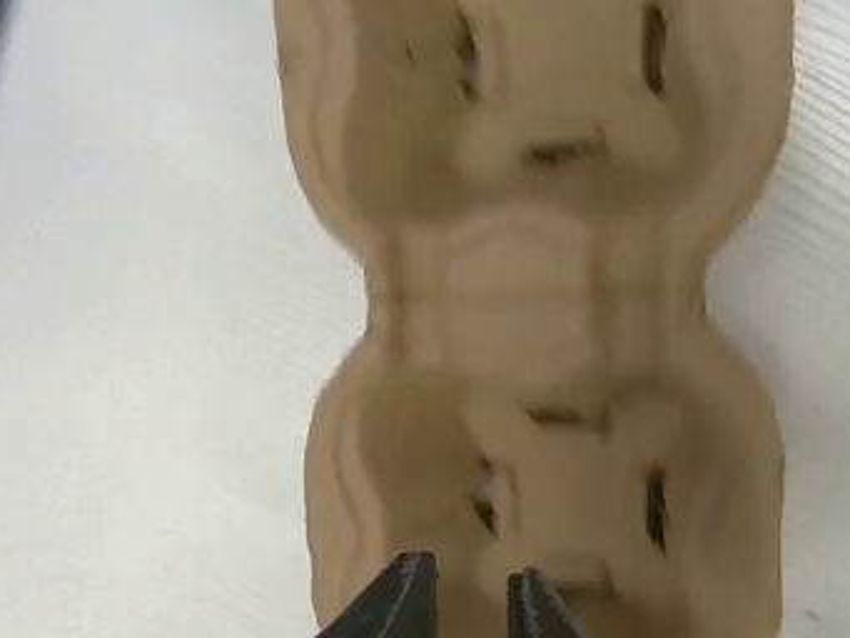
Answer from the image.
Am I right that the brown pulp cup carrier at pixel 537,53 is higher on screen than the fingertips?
yes
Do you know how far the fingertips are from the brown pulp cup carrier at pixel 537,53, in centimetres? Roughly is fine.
9
